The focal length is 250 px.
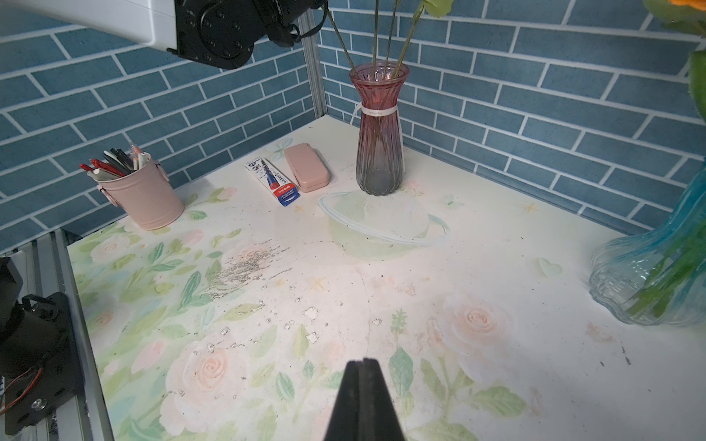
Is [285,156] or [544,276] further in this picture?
[285,156]

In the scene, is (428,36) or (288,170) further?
(288,170)

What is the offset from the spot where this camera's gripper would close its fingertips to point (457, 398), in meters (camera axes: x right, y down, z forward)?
(0.118, 0.136, 0.198)

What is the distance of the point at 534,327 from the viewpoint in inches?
13.46

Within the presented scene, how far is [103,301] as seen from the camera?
0.41m

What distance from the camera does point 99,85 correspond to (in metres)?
0.48

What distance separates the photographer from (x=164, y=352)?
1.149 feet

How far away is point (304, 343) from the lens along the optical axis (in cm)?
34.6

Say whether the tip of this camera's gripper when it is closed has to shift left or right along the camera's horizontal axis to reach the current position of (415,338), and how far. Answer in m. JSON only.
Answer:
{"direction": "right", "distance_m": 0.080}

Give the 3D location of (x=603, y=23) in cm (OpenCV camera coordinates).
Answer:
(34.4, -26.9, 34.6)

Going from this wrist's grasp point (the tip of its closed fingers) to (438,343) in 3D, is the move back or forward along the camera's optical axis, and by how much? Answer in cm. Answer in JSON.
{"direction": "forward", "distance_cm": 24.0}

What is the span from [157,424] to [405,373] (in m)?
0.30

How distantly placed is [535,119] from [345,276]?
17.36 inches

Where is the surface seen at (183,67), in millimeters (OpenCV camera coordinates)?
(-388, -338, 553)

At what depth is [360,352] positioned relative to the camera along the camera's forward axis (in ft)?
1.09

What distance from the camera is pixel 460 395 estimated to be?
0.29 metres

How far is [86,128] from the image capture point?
0.49 meters

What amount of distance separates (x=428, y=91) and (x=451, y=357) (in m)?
0.52

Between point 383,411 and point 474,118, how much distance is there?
23.29 inches

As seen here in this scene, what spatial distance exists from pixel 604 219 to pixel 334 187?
1.737ft

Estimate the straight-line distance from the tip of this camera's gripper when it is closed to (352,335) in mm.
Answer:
269

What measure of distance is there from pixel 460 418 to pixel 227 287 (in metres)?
0.37

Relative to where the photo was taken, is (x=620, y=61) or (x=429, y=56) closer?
(x=620, y=61)

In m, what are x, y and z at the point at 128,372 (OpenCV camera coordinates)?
(-0.311, 0.182, 0.337)

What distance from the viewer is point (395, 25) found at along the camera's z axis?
1.781 feet

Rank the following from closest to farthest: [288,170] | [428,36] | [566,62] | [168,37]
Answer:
[168,37] < [566,62] < [428,36] < [288,170]

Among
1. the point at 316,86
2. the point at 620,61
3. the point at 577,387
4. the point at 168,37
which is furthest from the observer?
the point at 316,86
